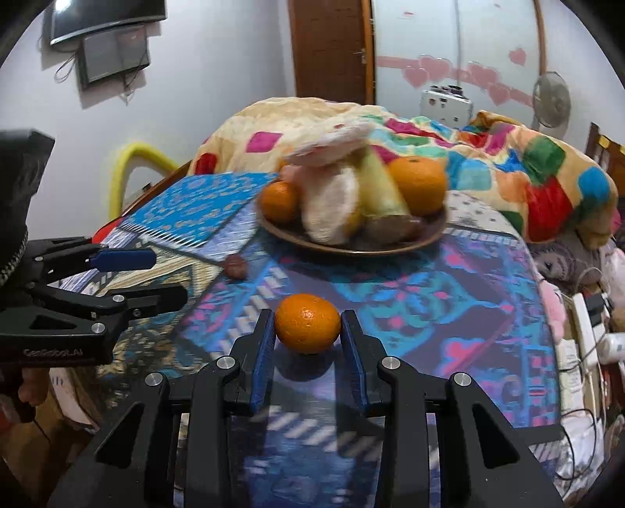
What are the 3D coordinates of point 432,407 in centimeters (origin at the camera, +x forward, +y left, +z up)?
(6.1, -4.2, -4.9)

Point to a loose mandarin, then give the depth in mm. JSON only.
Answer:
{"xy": [308, 323], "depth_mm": 105}

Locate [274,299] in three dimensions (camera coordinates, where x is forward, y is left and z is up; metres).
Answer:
(0.164, 0.022, -0.027)

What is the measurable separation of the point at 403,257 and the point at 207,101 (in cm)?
176.6

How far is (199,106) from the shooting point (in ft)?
4.202

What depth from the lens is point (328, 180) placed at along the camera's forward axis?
0.179m

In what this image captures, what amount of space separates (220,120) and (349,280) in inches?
72.52

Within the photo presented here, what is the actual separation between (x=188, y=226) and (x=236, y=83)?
1.943 m

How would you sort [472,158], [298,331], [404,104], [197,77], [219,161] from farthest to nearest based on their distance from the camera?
1. [404,104]
2. [197,77]
3. [219,161]
4. [472,158]
5. [298,331]

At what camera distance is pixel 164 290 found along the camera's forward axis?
12.3cm

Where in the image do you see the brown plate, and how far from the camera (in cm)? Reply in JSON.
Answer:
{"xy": [352, 246], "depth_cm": 16.8}

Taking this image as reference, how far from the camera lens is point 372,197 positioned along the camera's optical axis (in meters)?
0.171

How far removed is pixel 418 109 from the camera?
1.503 meters

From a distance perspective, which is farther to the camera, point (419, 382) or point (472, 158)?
point (472, 158)

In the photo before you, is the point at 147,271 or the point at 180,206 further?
the point at 180,206

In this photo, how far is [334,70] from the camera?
1953 mm

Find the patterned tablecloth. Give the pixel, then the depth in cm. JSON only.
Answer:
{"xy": [449, 297], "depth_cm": 15.1}

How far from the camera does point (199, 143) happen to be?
1.409m

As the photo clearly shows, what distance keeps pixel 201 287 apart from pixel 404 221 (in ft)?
0.530

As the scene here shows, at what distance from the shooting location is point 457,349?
0.398ft
